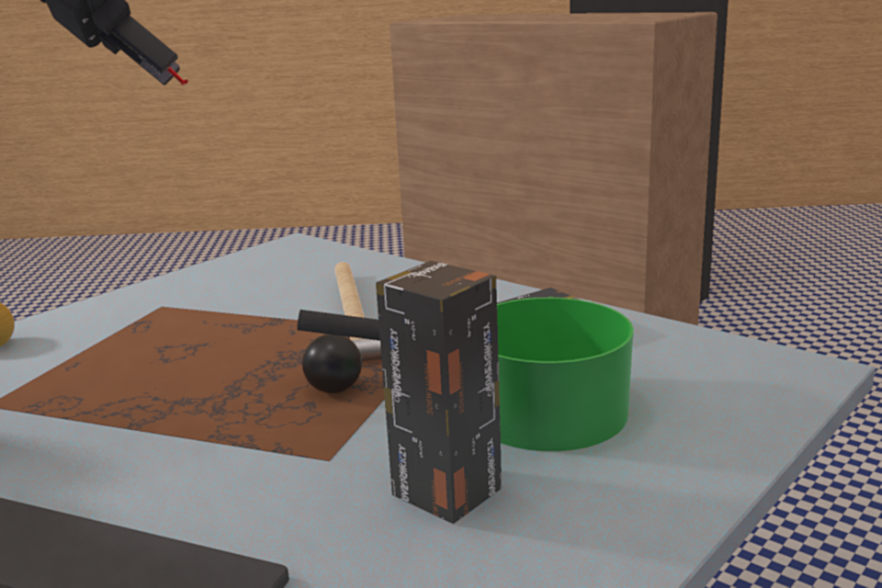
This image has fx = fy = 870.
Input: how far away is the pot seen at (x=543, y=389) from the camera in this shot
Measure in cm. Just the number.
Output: 80.9
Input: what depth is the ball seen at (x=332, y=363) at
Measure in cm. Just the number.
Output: 93.3
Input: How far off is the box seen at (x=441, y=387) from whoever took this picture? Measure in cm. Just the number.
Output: 69.0
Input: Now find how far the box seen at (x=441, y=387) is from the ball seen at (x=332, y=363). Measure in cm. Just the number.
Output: 27.0
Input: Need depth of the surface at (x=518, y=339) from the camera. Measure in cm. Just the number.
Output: 96.6
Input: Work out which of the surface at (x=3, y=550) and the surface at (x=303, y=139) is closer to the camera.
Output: surface at (x=3, y=550)
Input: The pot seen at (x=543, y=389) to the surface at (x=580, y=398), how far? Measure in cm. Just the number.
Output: 3.7
